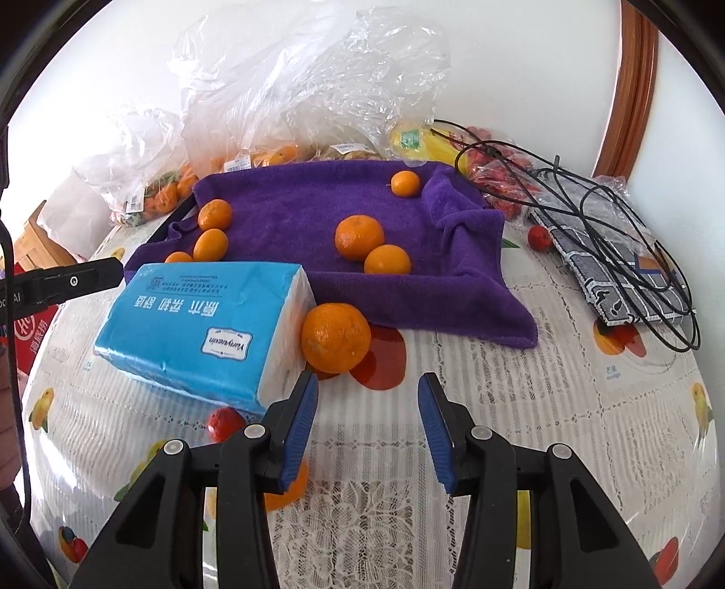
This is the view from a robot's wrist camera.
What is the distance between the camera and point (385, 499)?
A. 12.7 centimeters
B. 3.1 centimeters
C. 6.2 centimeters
A
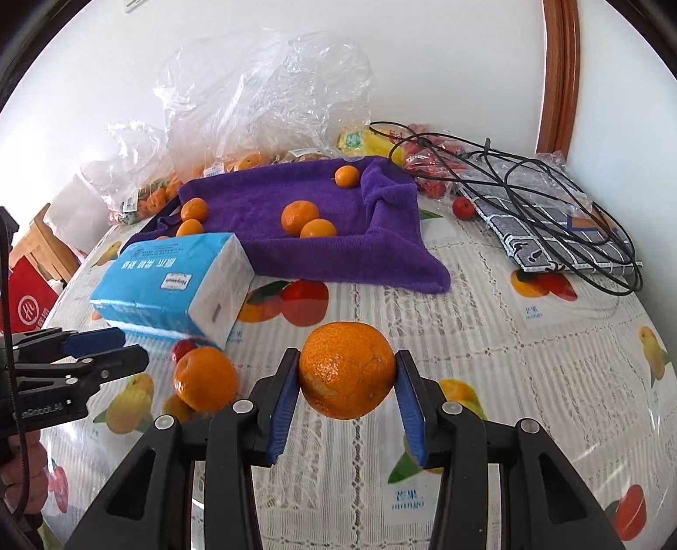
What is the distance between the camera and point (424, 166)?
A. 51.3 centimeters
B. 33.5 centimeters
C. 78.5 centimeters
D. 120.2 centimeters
B
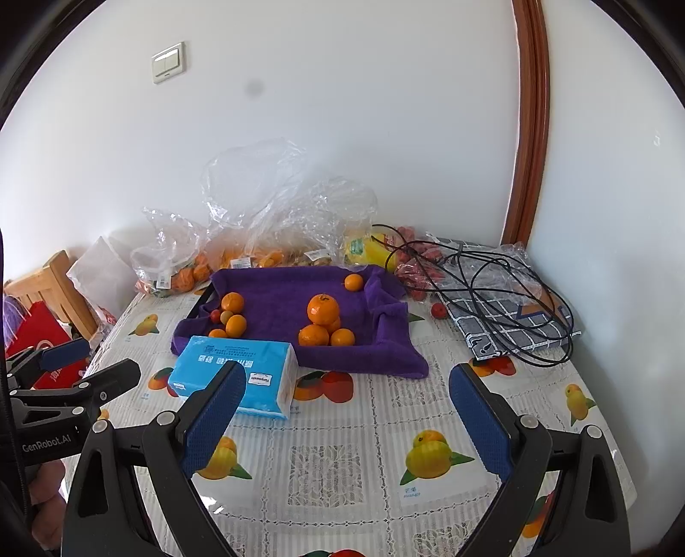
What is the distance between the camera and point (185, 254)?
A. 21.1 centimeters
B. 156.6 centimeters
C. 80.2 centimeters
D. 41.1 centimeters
D
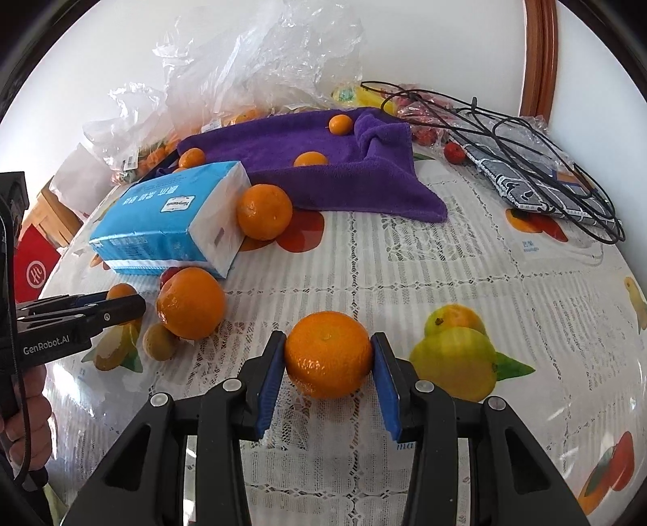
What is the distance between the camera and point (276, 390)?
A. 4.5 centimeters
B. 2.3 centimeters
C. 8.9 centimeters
C
